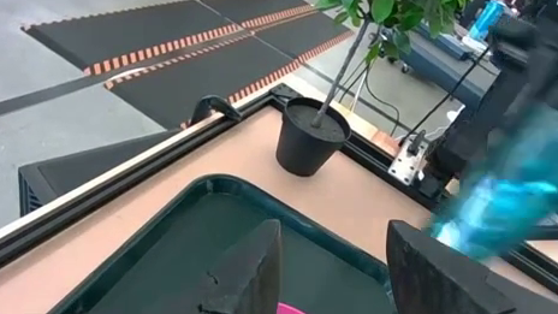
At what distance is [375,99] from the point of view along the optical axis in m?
3.023

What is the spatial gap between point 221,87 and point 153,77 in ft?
1.447

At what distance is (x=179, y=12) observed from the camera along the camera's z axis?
132.76 inches

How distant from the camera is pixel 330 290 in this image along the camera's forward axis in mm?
548

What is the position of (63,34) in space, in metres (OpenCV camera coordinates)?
(-1.345, -0.765, 2.520)

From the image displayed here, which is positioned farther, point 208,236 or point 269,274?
point 208,236

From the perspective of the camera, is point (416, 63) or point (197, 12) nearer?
point (416, 63)

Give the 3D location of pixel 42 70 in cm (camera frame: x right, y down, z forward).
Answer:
(-128.2, -47.0, 219.1)

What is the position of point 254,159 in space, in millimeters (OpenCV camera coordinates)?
(-45, 5, 739)

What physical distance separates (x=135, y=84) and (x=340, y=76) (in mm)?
1936

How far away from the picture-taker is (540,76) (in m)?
0.349

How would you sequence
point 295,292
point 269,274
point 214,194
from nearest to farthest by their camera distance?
point 269,274 → point 295,292 → point 214,194

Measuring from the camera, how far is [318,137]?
0.669m

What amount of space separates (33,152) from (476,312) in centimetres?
200.9

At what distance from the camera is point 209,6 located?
12.117ft

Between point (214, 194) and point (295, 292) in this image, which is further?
point (214, 194)

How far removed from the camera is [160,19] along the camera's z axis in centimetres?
314.5

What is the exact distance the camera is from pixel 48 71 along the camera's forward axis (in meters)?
2.198

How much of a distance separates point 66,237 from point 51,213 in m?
0.035

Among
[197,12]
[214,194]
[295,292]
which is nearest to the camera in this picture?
[295,292]

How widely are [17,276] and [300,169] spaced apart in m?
0.454

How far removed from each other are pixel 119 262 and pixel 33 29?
254.5cm

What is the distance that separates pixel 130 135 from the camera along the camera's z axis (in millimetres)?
2023
